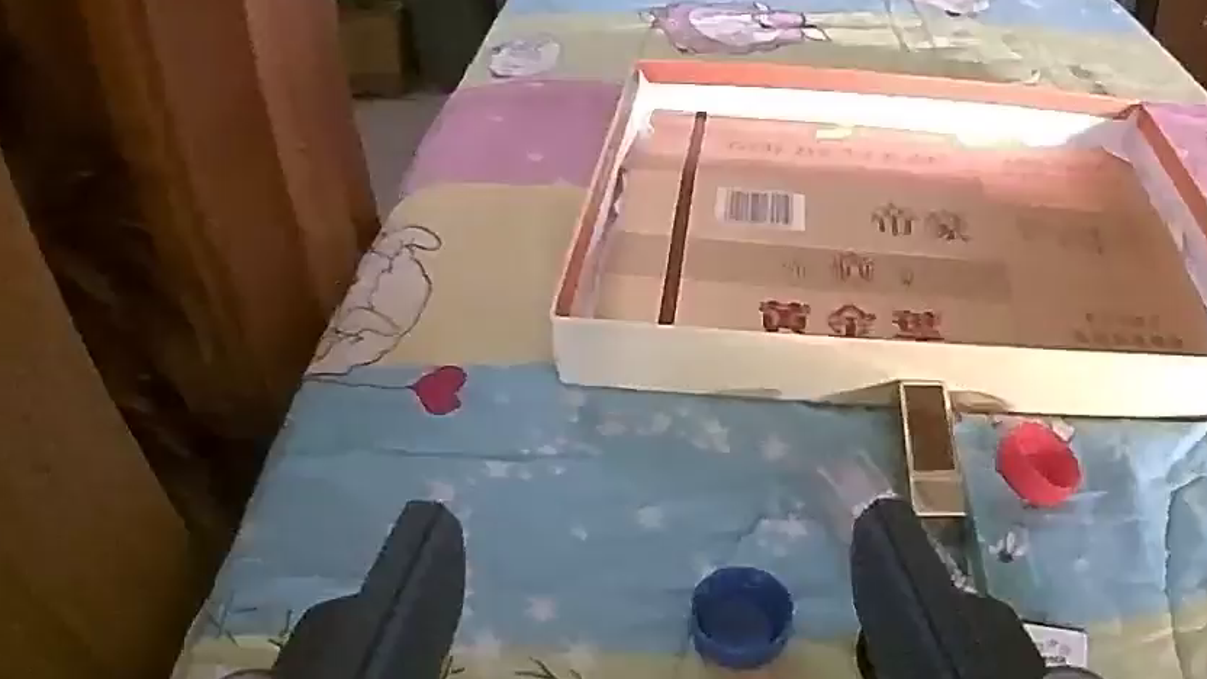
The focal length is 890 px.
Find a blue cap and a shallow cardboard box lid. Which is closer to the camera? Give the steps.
Blue cap: pixel (742, 611), depth ≈ 25.7 cm
Shallow cardboard box lid: pixel (920, 357), depth ≈ 30.8 cm
Compare the depths: 25.7 < 30.8
Closer: blue cap
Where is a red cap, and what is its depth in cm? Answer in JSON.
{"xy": [1039, 462], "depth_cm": 28.6}
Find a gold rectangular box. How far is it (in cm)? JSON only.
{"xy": [930, 451], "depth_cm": 28.9}
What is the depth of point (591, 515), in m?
0.287
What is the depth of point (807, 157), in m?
0.459
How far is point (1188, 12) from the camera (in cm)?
106.5
